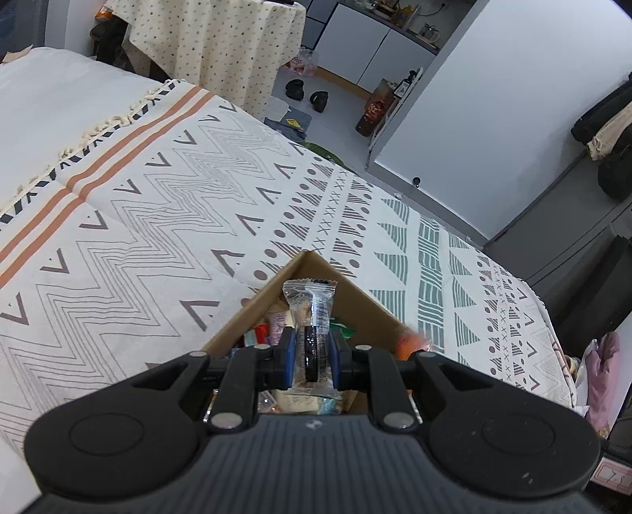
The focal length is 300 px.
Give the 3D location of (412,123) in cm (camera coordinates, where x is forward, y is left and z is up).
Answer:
(129.6, -50.0, 70.3)

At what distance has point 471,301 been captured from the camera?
20.77 inches

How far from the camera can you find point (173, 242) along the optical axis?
0.34 meters

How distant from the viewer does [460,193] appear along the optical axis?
1.49m

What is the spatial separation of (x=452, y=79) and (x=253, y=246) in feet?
4.25

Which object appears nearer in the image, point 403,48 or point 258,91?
point 258,91

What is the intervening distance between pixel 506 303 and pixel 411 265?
0.940 feet

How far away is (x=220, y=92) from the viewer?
66.5 cm

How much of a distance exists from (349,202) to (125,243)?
39.0 centimetres

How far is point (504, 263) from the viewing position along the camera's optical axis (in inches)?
56.98

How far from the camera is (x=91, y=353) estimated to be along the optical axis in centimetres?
22.3

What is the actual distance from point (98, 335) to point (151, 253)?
0.406 feet

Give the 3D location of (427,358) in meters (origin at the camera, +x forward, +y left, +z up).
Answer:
(0.093, -0.040, -0.033)

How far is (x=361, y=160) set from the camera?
5.258ft

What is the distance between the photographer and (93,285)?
0.27m

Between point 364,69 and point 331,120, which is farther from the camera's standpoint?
point 364,69

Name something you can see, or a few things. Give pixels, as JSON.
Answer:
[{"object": "clear-wrapped snack", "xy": [311, 316]}]
